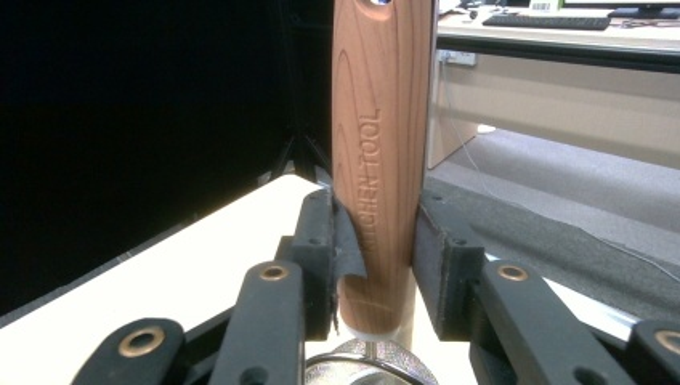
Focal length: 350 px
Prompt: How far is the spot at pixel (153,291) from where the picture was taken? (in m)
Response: 0.494 m

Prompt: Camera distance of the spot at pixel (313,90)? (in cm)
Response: 152.7 cm

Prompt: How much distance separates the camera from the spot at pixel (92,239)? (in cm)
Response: 96.0 cm

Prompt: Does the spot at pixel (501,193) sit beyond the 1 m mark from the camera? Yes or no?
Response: yes

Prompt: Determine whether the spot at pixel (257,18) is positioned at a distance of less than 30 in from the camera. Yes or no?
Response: no

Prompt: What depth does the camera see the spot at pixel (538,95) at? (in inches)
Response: 58.0 in

